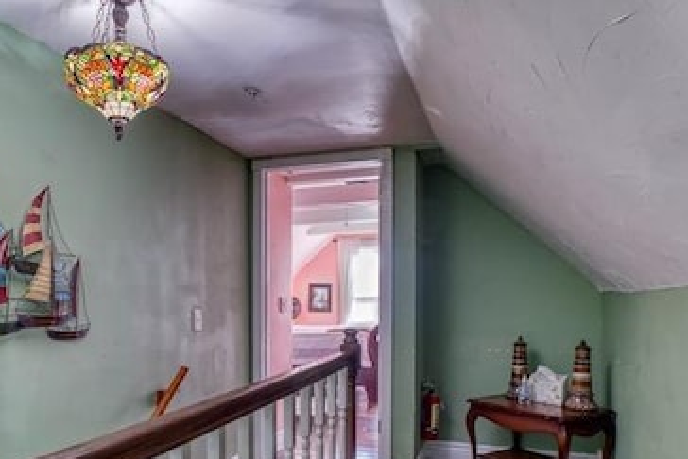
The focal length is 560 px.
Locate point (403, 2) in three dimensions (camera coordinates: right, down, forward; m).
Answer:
(0.17, -0.67, 1.79)

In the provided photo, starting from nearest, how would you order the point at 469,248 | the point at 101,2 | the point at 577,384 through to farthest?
the point at 101,2
the point at 577,384
the point at 469,248

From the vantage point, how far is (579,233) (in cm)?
278

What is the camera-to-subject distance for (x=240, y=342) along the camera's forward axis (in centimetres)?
364

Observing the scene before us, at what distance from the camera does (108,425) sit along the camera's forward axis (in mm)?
2305

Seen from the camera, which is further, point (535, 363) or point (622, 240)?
point (535, 363)

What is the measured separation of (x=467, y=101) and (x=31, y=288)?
181 centimetres

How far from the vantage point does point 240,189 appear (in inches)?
147

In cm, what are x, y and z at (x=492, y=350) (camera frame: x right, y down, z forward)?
(103, 87, 405)

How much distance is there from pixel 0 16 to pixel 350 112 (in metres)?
1.61

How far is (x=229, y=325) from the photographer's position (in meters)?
3.50

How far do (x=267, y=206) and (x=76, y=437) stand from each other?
2.07 m

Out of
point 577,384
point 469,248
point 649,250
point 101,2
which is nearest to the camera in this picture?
point 101,2

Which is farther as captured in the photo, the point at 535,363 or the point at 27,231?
the point at 535,363

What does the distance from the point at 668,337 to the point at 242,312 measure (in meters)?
2.37

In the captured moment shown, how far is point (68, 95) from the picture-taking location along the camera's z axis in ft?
7.25

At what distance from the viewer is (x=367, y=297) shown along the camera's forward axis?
30.2ft

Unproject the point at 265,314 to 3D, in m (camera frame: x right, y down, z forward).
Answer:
(-0.54, 0.59, 3.77)

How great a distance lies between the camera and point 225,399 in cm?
124

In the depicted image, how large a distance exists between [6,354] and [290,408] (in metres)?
1.03

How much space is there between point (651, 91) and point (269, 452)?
125cm

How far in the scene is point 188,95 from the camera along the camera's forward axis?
2.65 m

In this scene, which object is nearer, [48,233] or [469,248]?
[48,233]
